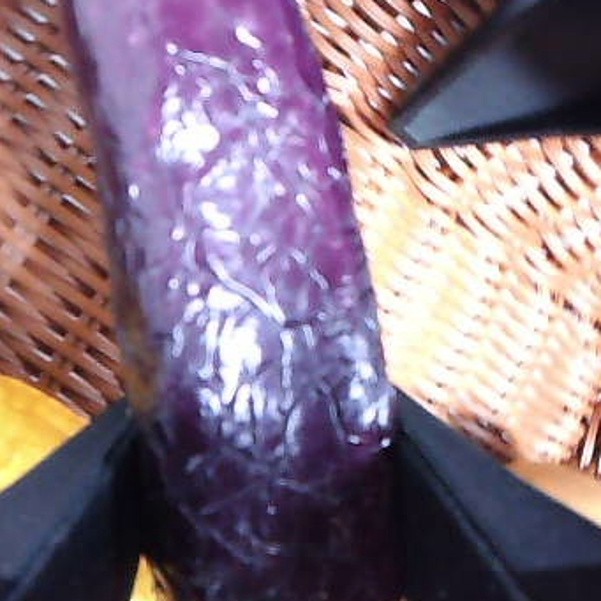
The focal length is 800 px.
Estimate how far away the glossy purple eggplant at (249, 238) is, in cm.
9.1
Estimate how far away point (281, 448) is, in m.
0.087
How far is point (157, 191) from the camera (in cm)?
8.8
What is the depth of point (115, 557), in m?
0.080
